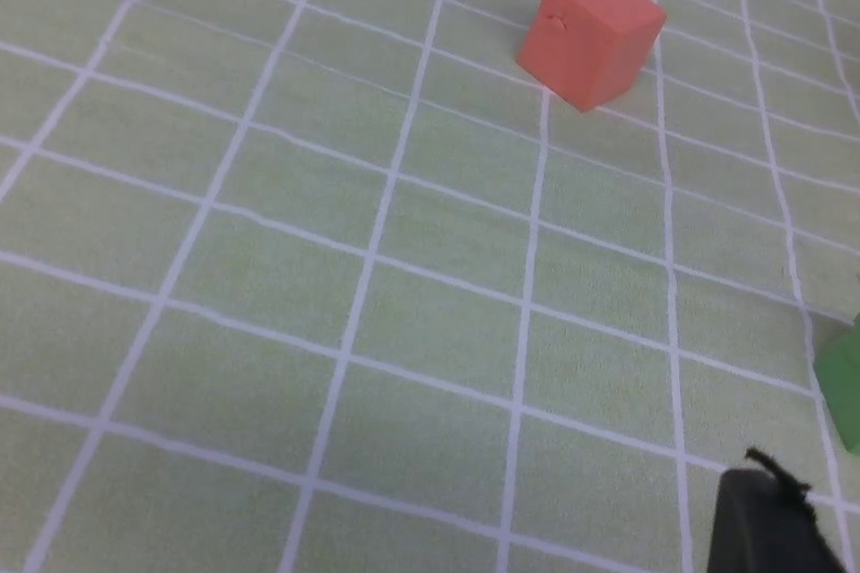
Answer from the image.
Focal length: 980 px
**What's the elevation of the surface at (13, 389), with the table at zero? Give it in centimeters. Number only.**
0.0

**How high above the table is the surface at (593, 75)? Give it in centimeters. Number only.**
1.6

